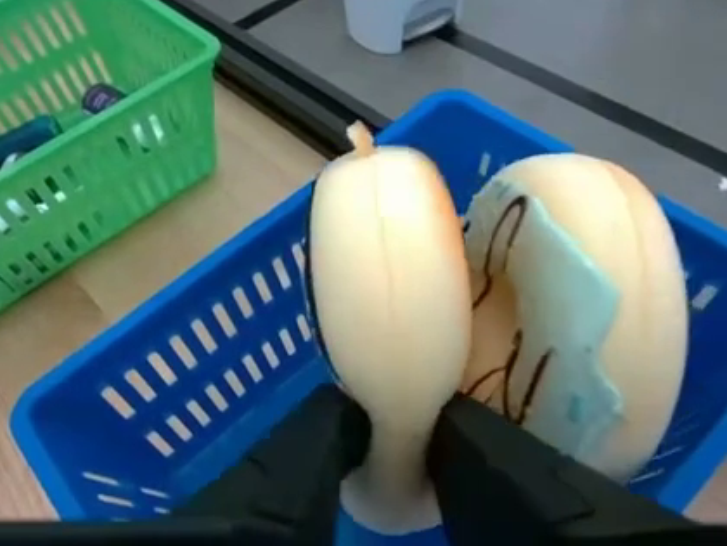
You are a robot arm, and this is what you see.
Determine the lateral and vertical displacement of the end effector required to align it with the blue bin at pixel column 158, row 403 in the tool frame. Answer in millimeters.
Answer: In the gripper's frame, pointing the fingers straight at the blue bin at pixel column 158, row 403 calls for a shift of 59 mm left and 25 mm down.
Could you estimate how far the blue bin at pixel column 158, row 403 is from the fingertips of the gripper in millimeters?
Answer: About 77 mm from the blue bin at pixel column 158, row 403.
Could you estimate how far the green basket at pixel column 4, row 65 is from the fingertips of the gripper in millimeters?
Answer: About 241 mm from the green basket.
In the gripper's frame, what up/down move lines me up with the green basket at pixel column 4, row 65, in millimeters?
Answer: The gripper's vertical error to the green basket at pixel column 4, row 65, expressed in its own frame, is 70 mm up.
